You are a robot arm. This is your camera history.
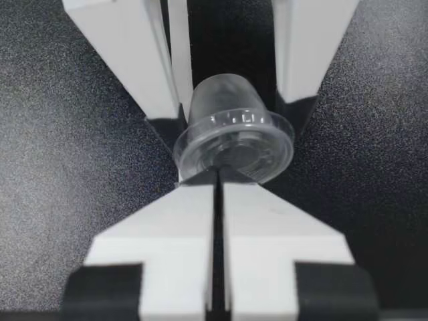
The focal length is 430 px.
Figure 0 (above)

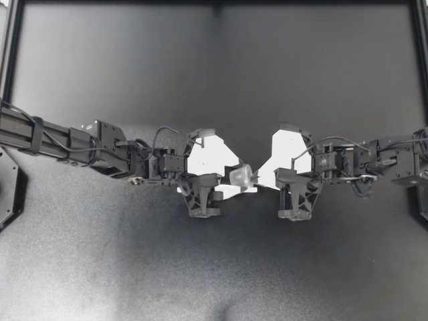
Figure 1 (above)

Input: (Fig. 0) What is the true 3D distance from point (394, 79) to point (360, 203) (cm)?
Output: It's about 5.8 centimeters.
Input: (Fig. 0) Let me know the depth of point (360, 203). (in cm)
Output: Roughly 18.0 centimeters from the viewpoint.
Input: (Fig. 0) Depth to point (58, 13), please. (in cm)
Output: Depth: 20.4 centimeters.
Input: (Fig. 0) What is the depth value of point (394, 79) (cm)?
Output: Around 19.0 centimeters.
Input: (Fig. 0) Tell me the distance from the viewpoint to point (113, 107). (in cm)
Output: I'd estimate 19.3 centimeters.
